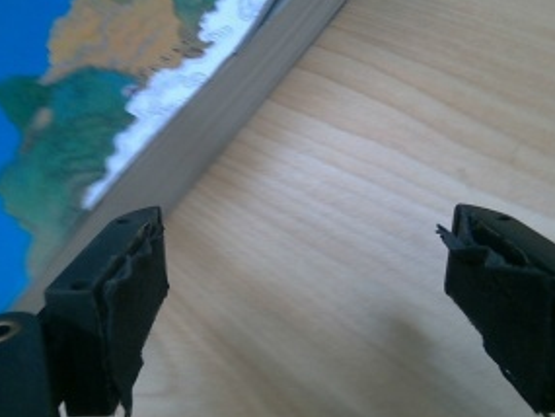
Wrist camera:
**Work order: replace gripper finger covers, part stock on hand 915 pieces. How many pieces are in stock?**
915 pieces

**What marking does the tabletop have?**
It has a pale wood grain with soft, curving lines.

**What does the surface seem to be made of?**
Light wood or wood laminate

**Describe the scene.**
Two dark gripper fingers reach in from the lower left and right over a light wooden surface. In the upper left is a flat item with a greyish edge and a colourful, map-like picture in blue, green, tan and white. The space between the fingers is empty.

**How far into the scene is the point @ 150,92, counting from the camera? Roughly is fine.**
about 12 centimetres

